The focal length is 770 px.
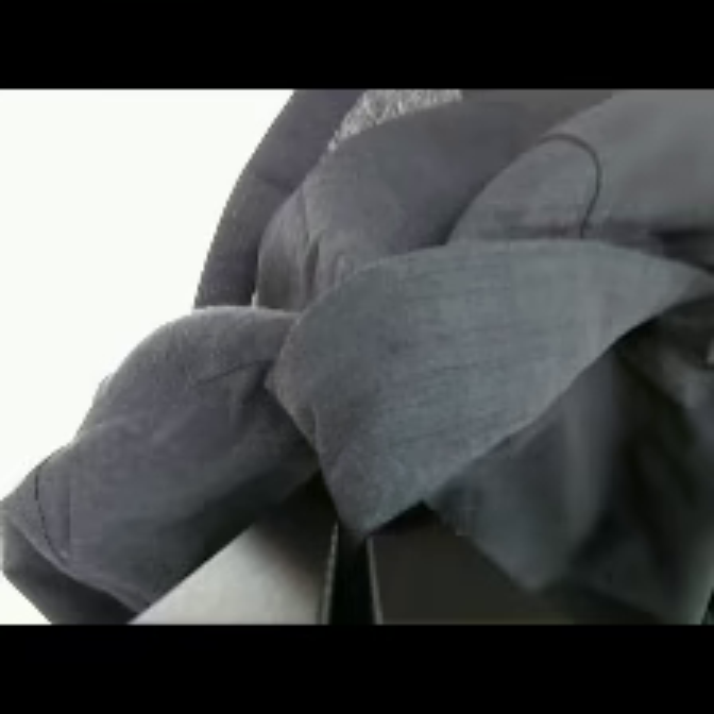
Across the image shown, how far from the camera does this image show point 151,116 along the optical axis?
301mm

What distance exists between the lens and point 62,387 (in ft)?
1.021

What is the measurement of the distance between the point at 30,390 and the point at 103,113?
11.4 centimetres

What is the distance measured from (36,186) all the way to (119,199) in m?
0.031

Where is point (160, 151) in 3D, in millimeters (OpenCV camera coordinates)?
(-68, -87, 304)

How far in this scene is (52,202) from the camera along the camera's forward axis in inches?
11.73

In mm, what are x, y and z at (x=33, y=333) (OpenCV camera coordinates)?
(-119, -14, 305)

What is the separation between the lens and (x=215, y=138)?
0.308 m

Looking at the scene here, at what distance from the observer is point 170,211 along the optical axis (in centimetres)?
31.0

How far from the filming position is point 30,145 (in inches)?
11.54

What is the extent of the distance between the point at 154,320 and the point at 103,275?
2.7 centimetres

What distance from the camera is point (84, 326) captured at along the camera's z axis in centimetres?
30.9

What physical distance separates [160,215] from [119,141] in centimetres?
3.2

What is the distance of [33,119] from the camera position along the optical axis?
0.958 feet

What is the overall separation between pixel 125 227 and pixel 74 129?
0.041 m

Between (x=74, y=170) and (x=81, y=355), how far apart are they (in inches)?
2.87

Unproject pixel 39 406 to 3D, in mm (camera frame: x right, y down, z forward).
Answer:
(-119, 15, 311)

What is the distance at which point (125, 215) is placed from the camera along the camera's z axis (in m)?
0.306
